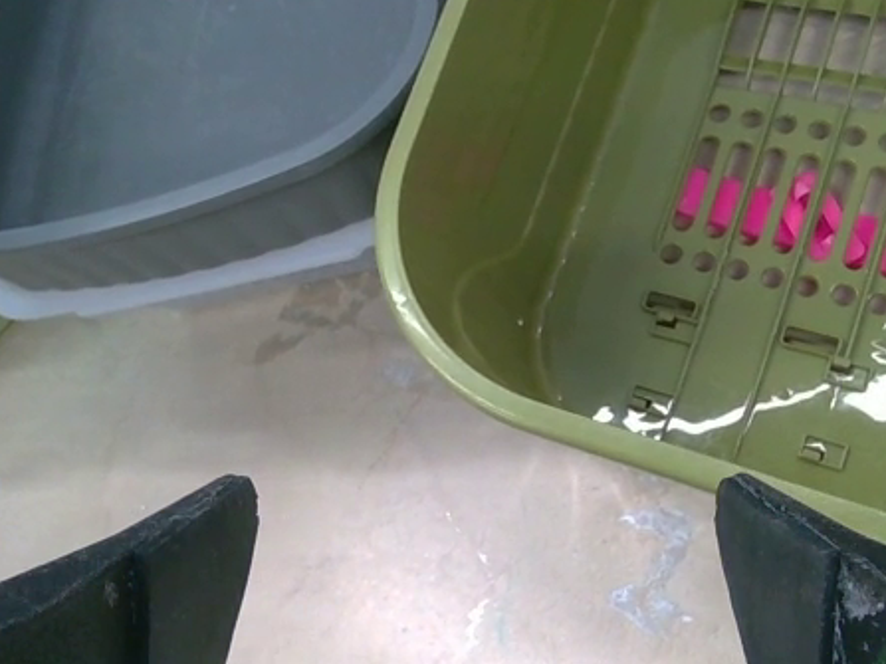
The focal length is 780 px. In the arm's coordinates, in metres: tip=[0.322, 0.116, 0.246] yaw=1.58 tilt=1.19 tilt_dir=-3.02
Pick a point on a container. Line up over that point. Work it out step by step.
Container: pixel (163, 100)
Where the gripper would land: (625, 571)
Offset right in the image: about -0.203 m
Offset up in the image: about 0.227 m
Image right, in the arm's axes = (cos(yaw), sin(yaw)) = (cos(1.58), sin(1.58)) = (-0.009, 1.000)
Image up, in the arm's axes = (-sin(yaw), cos(yaw)) = (-1.000, -0.009)
Move = offset right * image right + offset up * image up = -0.203 * (-0.009, 1.000) + 0.227 * (-1.000, -0.009) = (-0.225, -0.205) m
New position = tip + move = (0.322, 0.116) + (-0.225, -0.205) = (0.097, -0.089) m
Length of the move = sqrt((-0.225)^2 + (-0.205)^2) = 0.304 m
Lined up before moving (within 0.02 m)? 0.304 >= 0.02, so no
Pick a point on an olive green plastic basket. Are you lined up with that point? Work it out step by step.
Olive green plastic basket: pixel (744, 195)
Where the gripper would land: (625, 571)
Offset right in the image: about 0.068 m
Offset up in the image: about 0.171 m
Image right, in the arm's axes = (cos(yaw), sin(yaw)) = (cos(1.58), sin(1.58)) = (-0.009, 1.000)
Image up, in the arm's axes = (-sin(yaw), cos(yaw)) = (-1.000, -0.009)
Move = offset right * image right + offset up * image up = 0.068 * (-0.009, 1.000) + 0.171 * (-1.000, -0.009) = (-0.172, 0.066) m
New position = tip + move = (0.322, 0.116) + (-0.172, 0.066) = (0.150, 0.182) m
Length of the move = sqrt((-0.172)^2 + 0.066^2) = 0.184 m
Lined up (within 0.02 m)? 0.184 >= 0.02, so no
